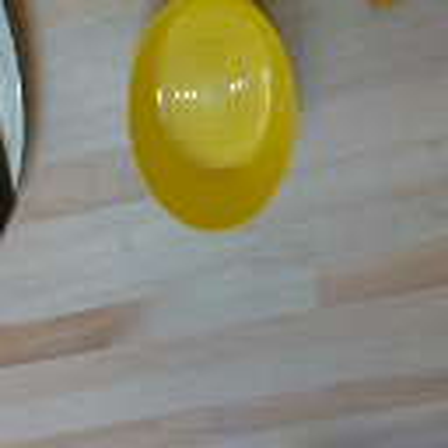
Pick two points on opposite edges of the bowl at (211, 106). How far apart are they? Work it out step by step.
Actual size ≈ 12.1 cm
Edge pixels: (131, 115), (295, 115)
Size in the image = 295 - 131 = 164 px
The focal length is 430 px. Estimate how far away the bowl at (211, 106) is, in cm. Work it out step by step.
Distance from the camera = focal length * actual size / size in the image = 430 * 12.1 / 164 = 31.7 cm
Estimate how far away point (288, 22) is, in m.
0.31
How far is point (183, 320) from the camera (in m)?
0.41
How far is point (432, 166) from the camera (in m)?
0.35
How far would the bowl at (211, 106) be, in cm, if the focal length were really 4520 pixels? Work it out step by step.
Distance from the camera = focal length * actual size / size in the image = 4520 * 12.1 / 164 = 333.5 cm
